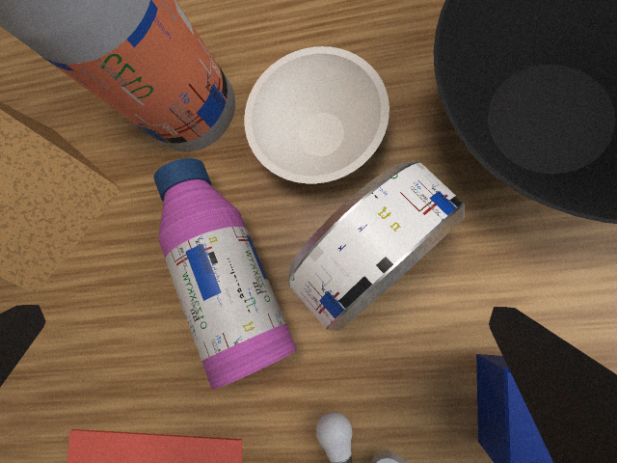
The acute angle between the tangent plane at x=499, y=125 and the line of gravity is 90 deg.
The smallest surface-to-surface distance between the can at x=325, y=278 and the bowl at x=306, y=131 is 2.0 cm.
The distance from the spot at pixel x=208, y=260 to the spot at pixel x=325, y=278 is 6.9 cm.
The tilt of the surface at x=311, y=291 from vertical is 36 deg.
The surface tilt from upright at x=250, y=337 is 63 deg.
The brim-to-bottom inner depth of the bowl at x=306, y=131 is 2.8 cm.
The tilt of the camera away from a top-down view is 13 deg.
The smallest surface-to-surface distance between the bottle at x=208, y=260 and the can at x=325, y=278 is 1.6 cm.
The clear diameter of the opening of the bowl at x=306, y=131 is 7.3 cm.
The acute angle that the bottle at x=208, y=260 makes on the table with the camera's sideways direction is 66 deg.
